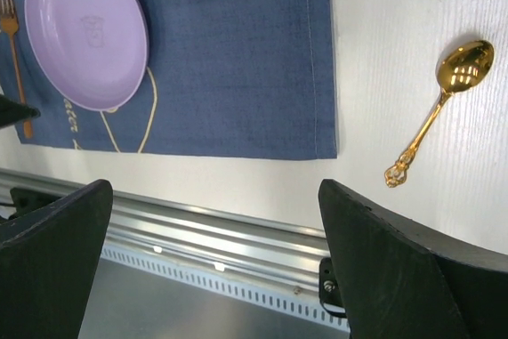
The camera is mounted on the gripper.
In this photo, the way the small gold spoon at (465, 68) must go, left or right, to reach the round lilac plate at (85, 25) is left.
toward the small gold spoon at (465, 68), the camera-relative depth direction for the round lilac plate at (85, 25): closer
